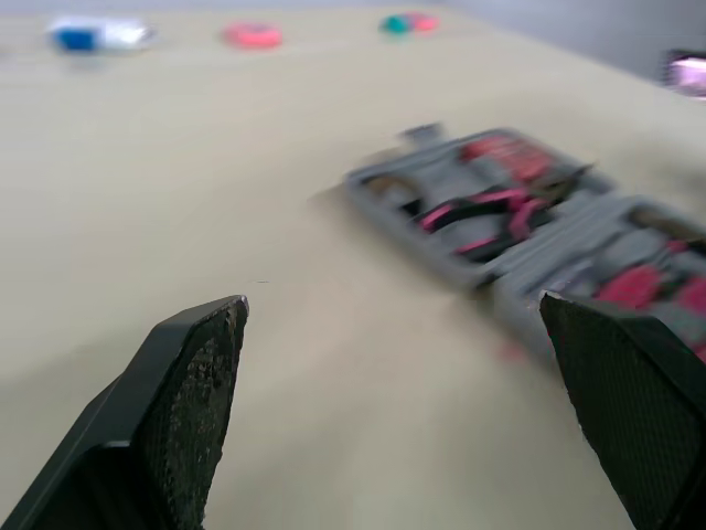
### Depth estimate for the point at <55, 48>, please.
436 mm

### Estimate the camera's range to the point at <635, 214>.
312 mm

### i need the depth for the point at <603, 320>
77 mm

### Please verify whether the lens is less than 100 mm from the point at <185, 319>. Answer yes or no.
yes

